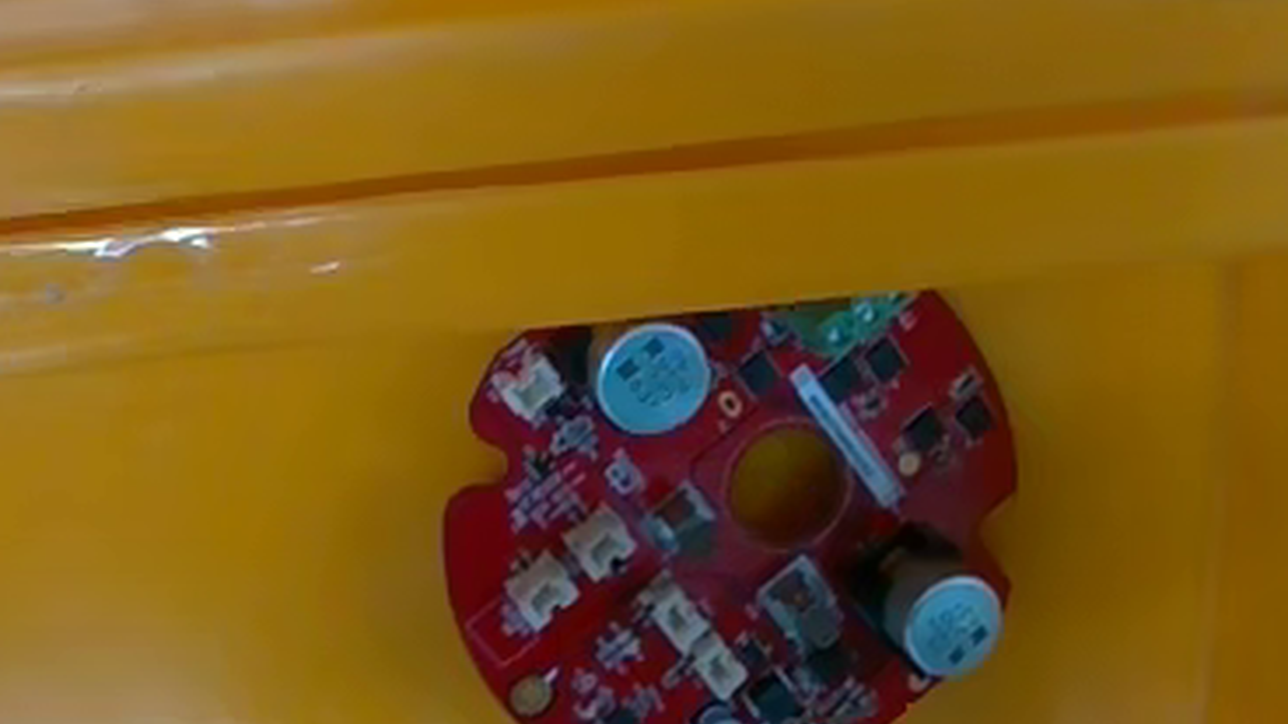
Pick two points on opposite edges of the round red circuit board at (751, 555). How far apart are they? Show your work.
True size: about 8.6 cm
Opposite edges: (449, 584), (983, 534)
Size in pixels = sqrt((983 - 449)^2 + (584 - 534)^2) = 536 px
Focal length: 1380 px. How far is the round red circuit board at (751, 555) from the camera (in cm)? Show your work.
Distance = focal length * true size / size in pixels = 1380 * 8.6 / 536 = 22.1 cm
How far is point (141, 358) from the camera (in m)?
0.137
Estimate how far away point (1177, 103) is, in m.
0.141
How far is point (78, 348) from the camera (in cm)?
13.6
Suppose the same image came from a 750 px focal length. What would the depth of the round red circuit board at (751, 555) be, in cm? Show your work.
Distance = focal length * true size / size in pixels = 750 * 8.6 / 536 = 12.0 cm
